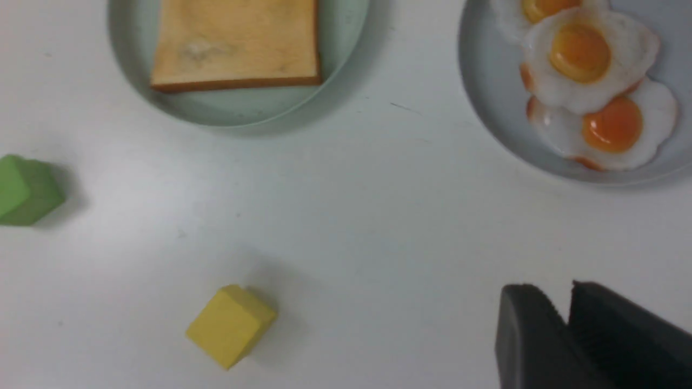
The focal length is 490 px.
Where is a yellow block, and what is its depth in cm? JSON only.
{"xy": [231, 326], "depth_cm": 30.0}
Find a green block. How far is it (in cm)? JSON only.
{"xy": [29, 189], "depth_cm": 32.5}
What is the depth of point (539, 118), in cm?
32.4
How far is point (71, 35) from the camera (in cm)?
37.6
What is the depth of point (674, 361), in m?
0.082
